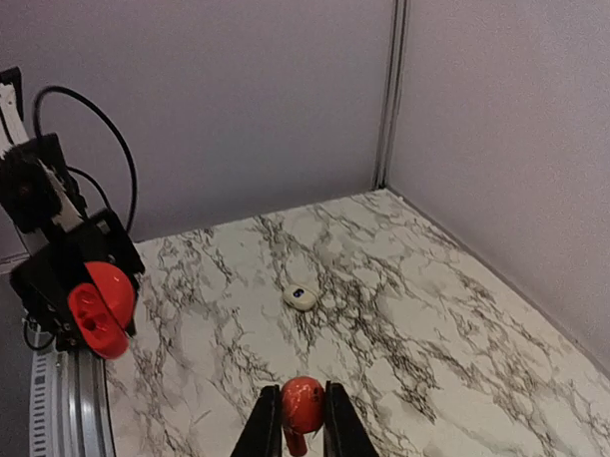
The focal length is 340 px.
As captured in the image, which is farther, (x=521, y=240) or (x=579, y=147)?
(x=521, y=240)

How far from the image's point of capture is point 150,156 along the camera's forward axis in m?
0.643

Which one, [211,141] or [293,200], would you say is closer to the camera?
[211,141]

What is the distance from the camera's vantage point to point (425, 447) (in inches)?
13.60

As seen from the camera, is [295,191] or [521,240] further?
[295,191]

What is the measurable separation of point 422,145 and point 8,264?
39.65 inches

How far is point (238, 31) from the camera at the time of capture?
595 mm

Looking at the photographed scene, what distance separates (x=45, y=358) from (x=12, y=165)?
1.367 feet

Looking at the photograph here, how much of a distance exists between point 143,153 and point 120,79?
15.9cm

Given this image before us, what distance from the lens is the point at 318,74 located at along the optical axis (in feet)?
2.374

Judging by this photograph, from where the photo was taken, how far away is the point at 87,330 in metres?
0.156

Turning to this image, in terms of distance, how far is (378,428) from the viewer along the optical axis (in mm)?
372

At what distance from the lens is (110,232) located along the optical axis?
239 mm

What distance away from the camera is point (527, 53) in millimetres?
472

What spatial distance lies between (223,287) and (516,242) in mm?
563

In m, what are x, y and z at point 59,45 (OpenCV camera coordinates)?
(-0.438, -0.327, 0.445)

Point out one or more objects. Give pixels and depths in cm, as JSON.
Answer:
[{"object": "held earbud", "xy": [301, 405], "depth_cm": 8.4}]

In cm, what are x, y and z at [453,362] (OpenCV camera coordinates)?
(22.0, 19.8, 45.1)
